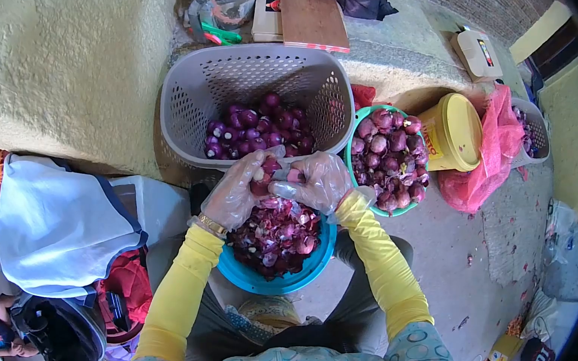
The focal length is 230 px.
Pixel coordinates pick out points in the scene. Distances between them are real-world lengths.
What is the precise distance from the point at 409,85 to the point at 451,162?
0.309 metres

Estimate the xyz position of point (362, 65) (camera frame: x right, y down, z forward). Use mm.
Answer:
(234, -339, 618)

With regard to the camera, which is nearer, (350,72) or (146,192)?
(146,192)

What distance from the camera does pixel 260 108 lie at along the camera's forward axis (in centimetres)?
78.6

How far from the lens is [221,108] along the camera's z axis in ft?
2.594

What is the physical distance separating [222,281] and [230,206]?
601 mm

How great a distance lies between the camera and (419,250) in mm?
926

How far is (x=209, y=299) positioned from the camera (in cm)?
38.9

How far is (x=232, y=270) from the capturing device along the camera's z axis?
68.4cm

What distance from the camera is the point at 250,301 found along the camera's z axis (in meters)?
0.748

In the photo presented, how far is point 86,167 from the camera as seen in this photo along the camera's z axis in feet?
1.195

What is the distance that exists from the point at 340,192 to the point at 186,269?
271 mm

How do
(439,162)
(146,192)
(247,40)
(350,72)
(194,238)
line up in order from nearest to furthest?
(194,238) < (146,192) < (247,40) < (350,72) < (439,162)

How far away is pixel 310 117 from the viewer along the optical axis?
812 millimetres

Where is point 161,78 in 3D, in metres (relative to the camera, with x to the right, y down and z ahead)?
(-0.335, -0.277, 0.515)

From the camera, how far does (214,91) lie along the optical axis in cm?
68.7

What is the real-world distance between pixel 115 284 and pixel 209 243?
1.030 feet

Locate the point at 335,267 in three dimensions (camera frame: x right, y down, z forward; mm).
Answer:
(194, 347, 875)

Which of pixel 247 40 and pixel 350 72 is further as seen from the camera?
pixel 350 72

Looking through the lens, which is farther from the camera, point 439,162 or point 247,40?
point 439,162

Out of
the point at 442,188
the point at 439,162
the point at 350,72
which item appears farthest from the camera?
the point at 442,188

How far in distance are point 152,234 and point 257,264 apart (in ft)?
1.270

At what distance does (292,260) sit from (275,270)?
0.066m
